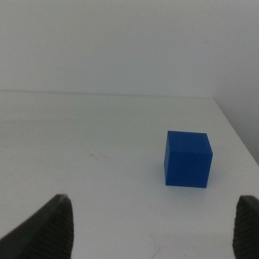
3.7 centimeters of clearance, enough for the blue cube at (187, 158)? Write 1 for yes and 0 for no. 0
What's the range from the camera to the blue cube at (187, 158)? About 0.370 meters.
